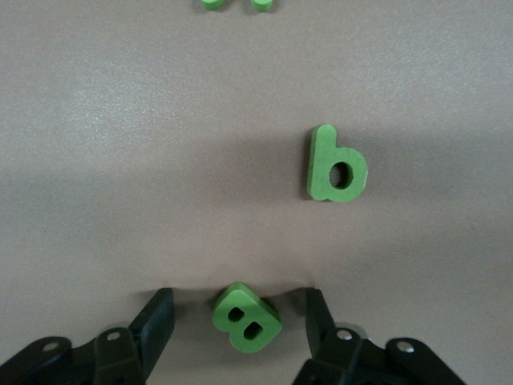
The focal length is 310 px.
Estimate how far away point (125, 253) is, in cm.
14.7
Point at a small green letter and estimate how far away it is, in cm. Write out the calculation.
Location: (326, 156)
Endpoints: (310, 161), (366, 166)
Size in pixels = √((366 - 310)² + (166 - 161)²) = 56 px
Physical size ≈ 2.5 cm
Depth = focal length × physical size / size in pixels = 310 × 2.5 / 56 = 13.8 cm
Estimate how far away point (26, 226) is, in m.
0.144
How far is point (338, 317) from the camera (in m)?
0.155
